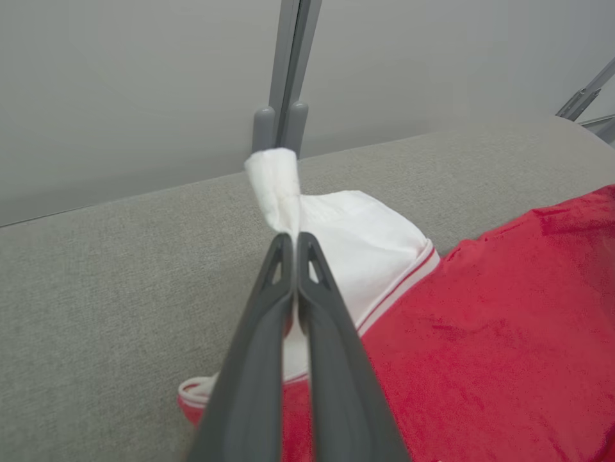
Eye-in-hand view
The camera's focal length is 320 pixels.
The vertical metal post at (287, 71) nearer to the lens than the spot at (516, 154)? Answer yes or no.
no
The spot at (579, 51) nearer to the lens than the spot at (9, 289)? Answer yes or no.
no
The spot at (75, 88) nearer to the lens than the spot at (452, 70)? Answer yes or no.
yes
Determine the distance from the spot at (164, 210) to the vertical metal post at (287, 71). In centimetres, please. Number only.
36
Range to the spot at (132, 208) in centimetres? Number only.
27
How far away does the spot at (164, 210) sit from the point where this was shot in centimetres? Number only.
27
